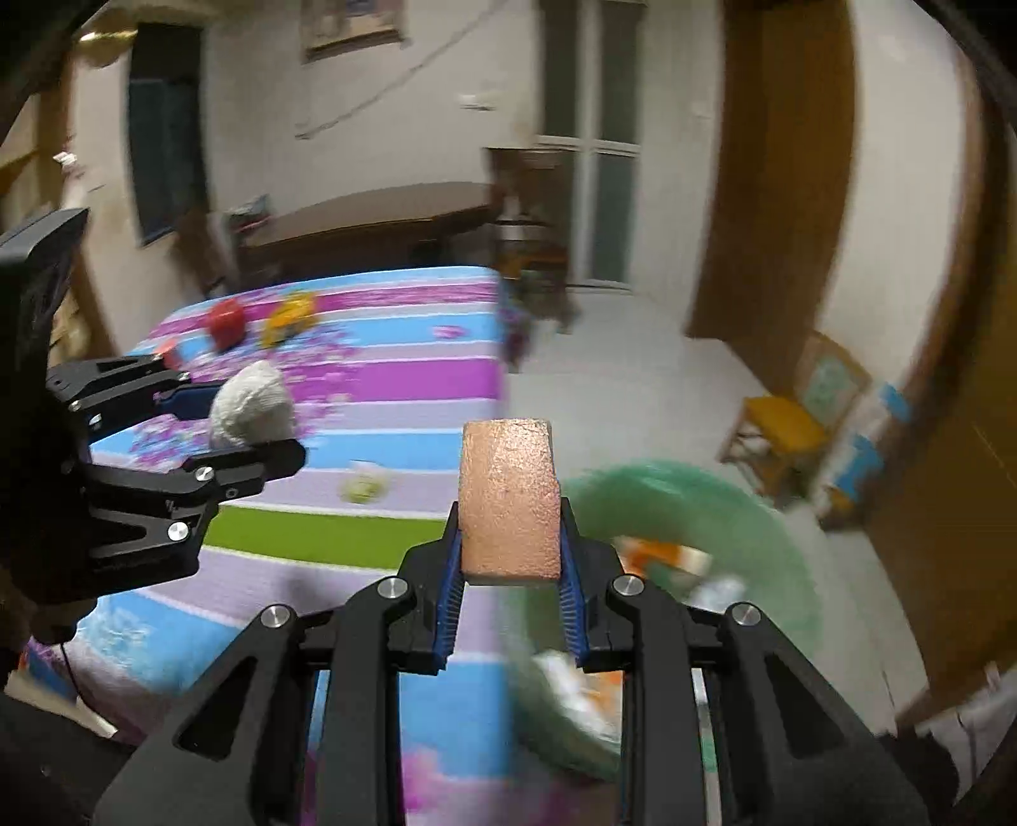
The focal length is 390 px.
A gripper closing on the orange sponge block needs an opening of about 0.029 meters.
